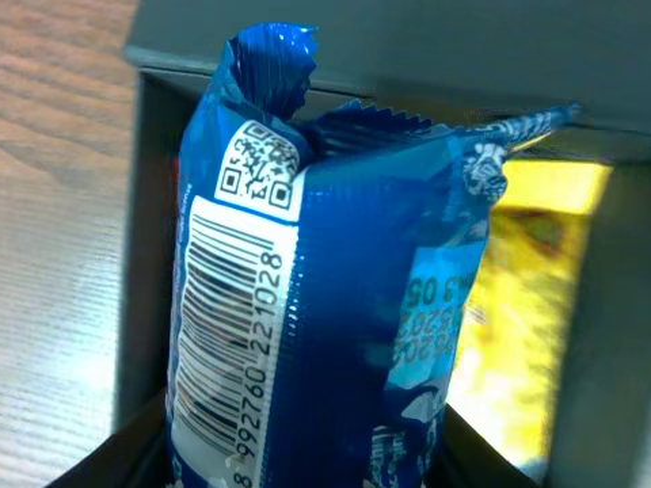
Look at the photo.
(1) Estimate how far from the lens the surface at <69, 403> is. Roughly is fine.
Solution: 24 centimeters
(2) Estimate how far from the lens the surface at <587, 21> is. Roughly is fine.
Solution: 15 centimeters
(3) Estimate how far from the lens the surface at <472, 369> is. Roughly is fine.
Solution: 19 centimeters
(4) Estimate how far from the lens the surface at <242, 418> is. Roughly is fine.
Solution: 6 centimeters
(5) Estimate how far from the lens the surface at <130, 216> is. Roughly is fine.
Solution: 15 centimeters
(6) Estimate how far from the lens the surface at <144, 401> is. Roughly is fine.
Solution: 19 centimeters
